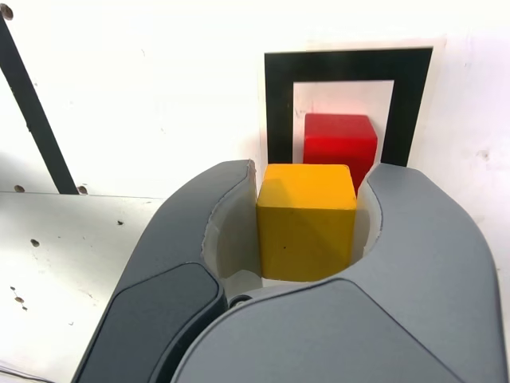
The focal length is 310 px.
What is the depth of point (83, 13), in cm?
19.5
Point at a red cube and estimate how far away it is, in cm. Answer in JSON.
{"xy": [337, 139], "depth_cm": 17.4}
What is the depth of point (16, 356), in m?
0.463
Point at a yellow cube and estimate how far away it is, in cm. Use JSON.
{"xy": [323, 227], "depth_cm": 12.2}
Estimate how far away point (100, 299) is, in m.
0.353
